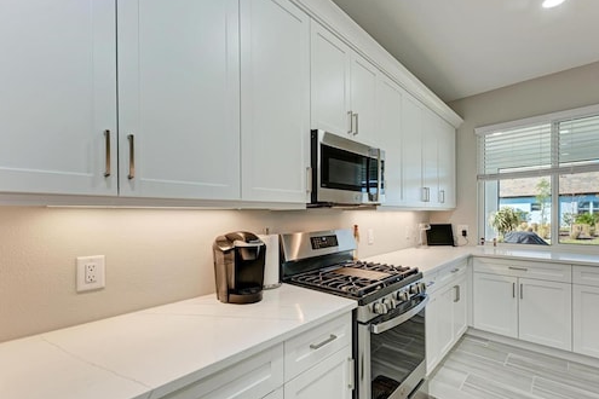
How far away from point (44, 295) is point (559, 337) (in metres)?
3.61

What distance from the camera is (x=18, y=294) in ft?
3.49

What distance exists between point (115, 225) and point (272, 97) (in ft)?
2.91

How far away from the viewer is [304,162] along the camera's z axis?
5.47 feet

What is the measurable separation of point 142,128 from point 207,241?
680 millimetres

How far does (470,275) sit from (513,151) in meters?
1.54

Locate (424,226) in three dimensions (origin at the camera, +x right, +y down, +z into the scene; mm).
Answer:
(1539, 342, 3624)

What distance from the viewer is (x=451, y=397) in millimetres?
2072

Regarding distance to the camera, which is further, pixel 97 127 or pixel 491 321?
pixel 491 321

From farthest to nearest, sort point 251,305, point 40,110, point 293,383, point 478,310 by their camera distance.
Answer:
point 478,310
point 251,305
point 293,383
point 40,110

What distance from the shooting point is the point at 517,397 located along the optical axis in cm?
204

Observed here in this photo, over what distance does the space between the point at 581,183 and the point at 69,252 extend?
4133mm

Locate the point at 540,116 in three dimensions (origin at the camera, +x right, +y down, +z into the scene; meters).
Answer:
(2.59, -0.88, 3.14)

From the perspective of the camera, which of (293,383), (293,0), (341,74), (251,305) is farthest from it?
(341,74)

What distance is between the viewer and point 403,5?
7.09 feet

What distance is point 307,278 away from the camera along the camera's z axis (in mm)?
1769

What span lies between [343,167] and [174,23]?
1.10 m

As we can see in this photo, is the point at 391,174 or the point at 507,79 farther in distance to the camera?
the point at 507,79

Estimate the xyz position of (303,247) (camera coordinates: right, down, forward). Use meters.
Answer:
(0.03, 0.31, 1.92)

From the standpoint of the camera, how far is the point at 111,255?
1.27 meters

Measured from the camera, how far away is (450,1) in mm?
2106

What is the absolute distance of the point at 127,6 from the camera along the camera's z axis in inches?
41.6

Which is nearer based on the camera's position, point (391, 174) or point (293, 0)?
point (293, 0)
